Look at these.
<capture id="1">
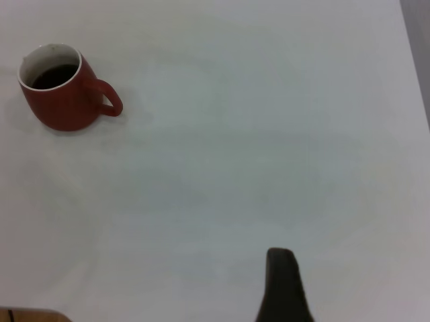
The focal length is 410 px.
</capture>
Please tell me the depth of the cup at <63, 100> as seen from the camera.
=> 51.4 centimetres
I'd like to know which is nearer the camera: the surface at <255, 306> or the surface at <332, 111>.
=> the surface at <255, 306>
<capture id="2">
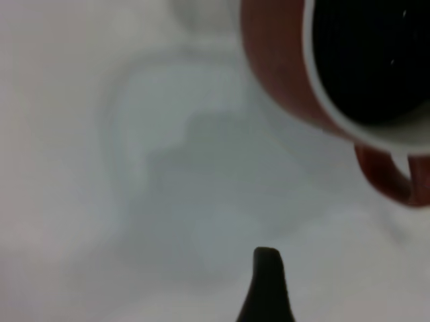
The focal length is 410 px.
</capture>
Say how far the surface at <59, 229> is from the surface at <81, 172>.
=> 3.8 centimetres
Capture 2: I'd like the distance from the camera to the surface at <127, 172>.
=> 22.9 centimetres
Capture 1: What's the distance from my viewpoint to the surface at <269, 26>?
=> 66.7 centimetres
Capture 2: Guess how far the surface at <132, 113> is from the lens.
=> 21.9 centimetres
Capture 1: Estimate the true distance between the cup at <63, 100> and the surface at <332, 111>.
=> 36.1 centimetres
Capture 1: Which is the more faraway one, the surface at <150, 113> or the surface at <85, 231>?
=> the surface at <150, 113>
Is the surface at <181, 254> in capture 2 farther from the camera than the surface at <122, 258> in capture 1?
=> no
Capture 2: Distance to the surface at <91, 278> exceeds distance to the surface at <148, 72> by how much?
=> 3.6 centimetres
